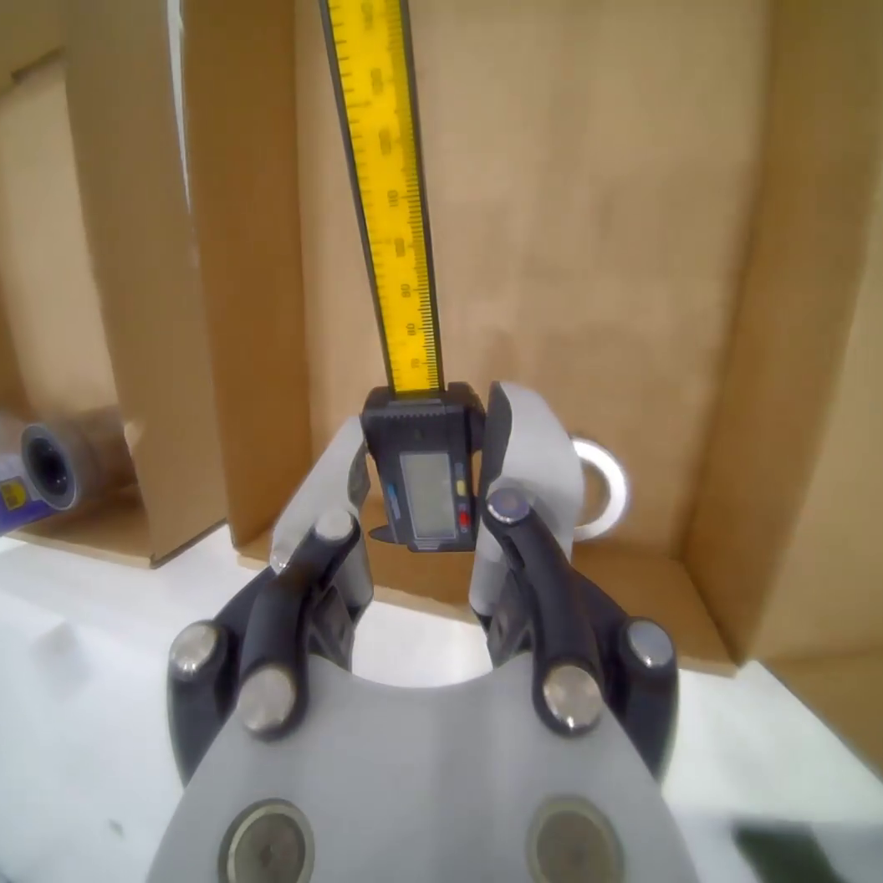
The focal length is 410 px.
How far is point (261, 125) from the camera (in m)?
0.171
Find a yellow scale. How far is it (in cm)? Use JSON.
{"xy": [368, 35], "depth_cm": 7.0}
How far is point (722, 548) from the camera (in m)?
0.154
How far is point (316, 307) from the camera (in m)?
0.214
